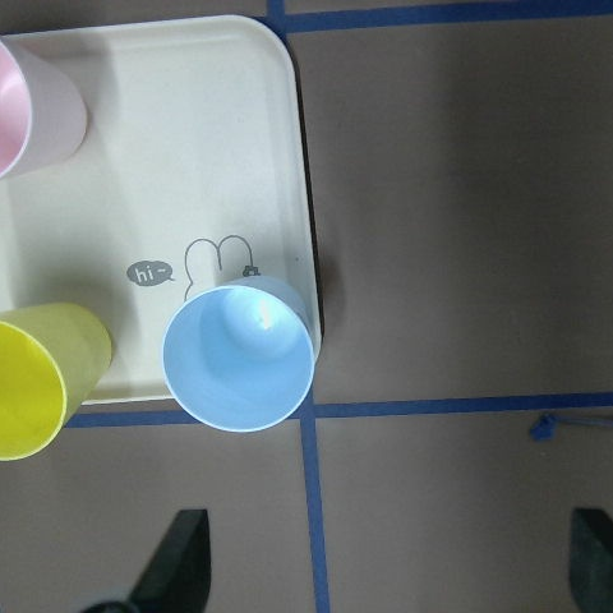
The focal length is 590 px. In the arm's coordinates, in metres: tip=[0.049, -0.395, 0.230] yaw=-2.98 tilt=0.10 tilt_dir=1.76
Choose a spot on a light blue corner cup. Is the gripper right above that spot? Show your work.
Light blue corner cup: at (236, 348)
Where the gripper would land: (369, 324)
Gap right in the image ≈ -0.084 m
Gap up in the image ≈ -0.010 m
Image right, in the arm's axes = (cos(yaw), sin(yaw)) = (cos(-2.98), sin(-2.98)) = (-0.987, -0.161)
Image up, in the arm's axes = (-sin(yaw), cos(yaw)) = (0.161, -0.987)
Move = gap right × image right + gap up × image up = -0.084 × (-0.987, -0.161) + (-0.010) × (0.161, -0.987) = (0.081, 0.023) m
Target = tip + move = (0.049, -0.395) + (0.081, 0.023) = (0.130, -0.372) m
Length of the move = √(0.081² + 0.023²) = 0.084 m
Lined up (within 0.02 m)? 0.084 ≥ 0.02, so no
